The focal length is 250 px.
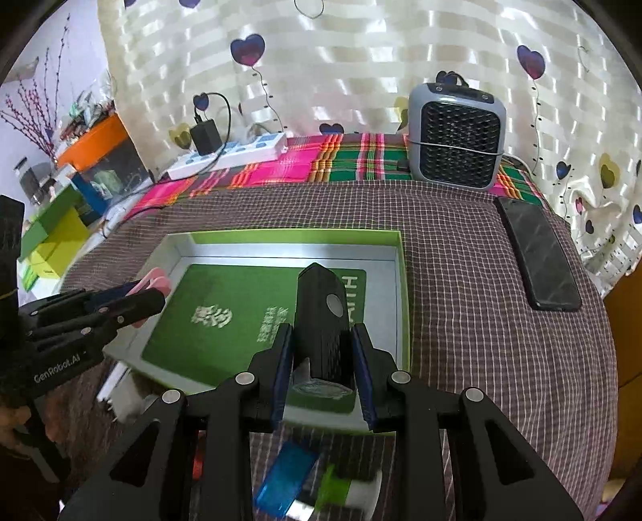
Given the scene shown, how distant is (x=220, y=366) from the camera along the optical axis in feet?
0.543

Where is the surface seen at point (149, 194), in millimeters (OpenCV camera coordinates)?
(-370, -162, 426)

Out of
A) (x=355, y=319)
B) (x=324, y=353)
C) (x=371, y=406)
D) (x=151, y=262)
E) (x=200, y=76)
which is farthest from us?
(x=200, y=76)

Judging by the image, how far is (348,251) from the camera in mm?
207

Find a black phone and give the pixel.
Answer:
[538,261]

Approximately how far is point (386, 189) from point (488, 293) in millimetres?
167

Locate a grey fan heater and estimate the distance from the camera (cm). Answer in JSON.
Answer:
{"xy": [458, 134], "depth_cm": 20.6}

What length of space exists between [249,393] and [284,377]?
17mm

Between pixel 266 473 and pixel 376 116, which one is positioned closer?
pixel 266 473

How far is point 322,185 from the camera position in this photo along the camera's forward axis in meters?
0.298

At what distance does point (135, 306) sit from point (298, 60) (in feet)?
1.379

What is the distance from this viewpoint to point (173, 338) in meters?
0.186

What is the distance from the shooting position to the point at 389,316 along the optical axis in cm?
17.5

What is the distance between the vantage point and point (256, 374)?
7.8 cm

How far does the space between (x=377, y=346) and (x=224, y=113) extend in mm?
520

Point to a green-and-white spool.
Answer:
(348, 490)

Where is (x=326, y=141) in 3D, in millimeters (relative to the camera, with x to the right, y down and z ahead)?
(13, -229, 402)

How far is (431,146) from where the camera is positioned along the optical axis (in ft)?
0.754

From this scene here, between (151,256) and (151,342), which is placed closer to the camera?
(151,342)

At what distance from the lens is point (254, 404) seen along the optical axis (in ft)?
0.216
